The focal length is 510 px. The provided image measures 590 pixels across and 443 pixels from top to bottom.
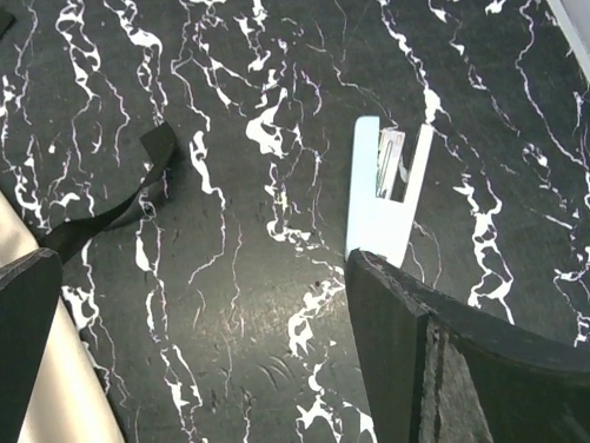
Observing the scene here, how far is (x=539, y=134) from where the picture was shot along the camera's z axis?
38.6cm

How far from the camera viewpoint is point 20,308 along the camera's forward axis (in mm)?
114

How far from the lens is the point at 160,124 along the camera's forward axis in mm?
392

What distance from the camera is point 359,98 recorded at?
39.7 cm

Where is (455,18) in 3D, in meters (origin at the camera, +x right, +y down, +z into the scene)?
(0.125, -0.161, 0.415)

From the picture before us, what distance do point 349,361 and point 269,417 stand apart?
0.063 meters

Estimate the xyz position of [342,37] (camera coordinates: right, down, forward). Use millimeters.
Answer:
(37, -148, 413)

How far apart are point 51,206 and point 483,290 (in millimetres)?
318

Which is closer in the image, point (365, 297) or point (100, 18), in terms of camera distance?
point (365, 297)

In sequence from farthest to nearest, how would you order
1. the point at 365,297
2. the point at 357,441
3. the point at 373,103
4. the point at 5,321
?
the point at 373,103 > the point at 357,441 > the point at 365,297 > the point at 5,321

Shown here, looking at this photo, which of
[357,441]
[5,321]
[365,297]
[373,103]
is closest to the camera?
[5,321]

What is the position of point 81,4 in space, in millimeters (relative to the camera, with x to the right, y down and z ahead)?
(-192, -196, 432)

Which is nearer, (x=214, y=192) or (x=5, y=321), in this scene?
(x=5, y=321)

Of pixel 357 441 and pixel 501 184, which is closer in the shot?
pixel 357 441

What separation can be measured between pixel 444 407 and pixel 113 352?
0.999ft

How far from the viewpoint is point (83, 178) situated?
1.259ft

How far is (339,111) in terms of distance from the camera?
395 mm

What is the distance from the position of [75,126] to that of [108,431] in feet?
0.770

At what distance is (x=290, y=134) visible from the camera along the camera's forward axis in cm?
39.0

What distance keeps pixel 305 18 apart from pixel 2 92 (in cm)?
26.7

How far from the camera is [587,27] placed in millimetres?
409

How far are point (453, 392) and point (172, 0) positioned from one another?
428 millimetres

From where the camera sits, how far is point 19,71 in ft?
1.356
